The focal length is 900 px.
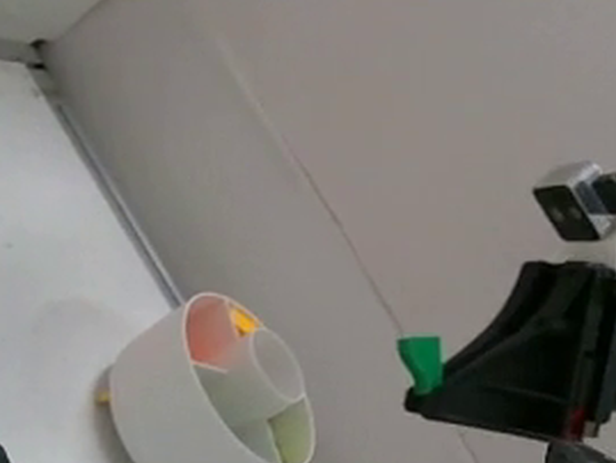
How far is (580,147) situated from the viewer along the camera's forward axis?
2.560 ft

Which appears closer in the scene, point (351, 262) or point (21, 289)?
point (21, 289)

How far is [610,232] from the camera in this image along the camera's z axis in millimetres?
515

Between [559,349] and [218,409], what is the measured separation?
0.258 meters

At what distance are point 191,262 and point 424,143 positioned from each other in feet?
0.854

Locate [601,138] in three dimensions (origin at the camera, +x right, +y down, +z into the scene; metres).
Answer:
(0.247, -0.077, 0.774)

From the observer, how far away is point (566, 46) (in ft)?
2.557

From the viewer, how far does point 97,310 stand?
0.717 meters

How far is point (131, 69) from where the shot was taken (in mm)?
912

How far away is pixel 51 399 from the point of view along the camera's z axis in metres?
0.609

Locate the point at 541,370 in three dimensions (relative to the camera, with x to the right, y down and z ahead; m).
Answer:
(0.128, 0.076, 0.485)

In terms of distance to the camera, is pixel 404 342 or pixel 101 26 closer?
pixel 404 342

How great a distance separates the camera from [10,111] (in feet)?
2.559

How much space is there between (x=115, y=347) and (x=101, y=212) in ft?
0.503

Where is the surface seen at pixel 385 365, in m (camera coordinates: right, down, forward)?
(0.074, 0.128, 0.849)

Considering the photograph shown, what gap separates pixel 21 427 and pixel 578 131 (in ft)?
1.674

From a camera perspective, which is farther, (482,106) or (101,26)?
(101,26)

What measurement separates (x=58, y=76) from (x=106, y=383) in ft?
1.277

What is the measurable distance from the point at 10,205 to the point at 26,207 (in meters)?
0.018

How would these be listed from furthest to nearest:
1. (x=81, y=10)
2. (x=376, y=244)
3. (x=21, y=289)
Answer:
(x=81, y=10), (x=376, y=244), (x=21, y=289)

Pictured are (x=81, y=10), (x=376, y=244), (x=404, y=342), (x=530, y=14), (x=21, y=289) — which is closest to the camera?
(x=404, y=342)

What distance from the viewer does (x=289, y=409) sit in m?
0.705

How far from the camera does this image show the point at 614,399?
1.570 ft
